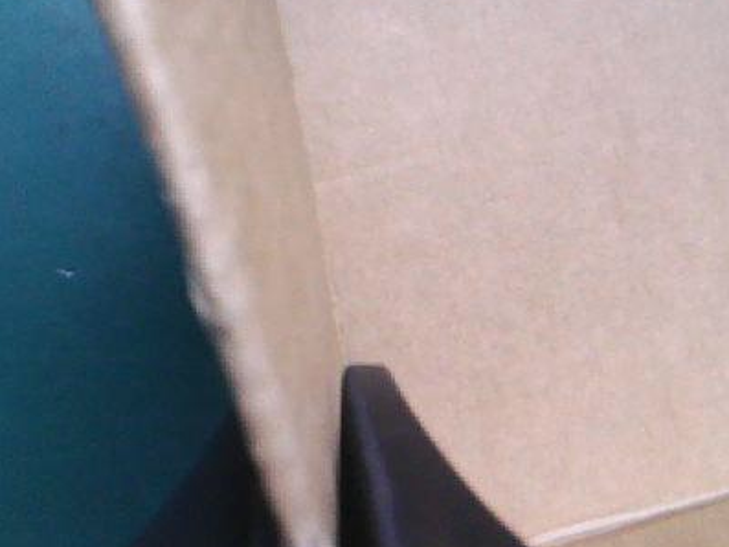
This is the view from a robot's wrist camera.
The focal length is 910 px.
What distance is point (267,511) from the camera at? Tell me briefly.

84 mm or so.

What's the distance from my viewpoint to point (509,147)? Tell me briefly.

175 mm, roughly.

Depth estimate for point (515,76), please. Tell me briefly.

Depth: 172 mm.

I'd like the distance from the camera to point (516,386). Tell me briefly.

Approximately 187 mm.

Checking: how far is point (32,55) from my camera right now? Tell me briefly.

178 mm from the camera.

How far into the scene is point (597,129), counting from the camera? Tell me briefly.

Approximately 177 mm.

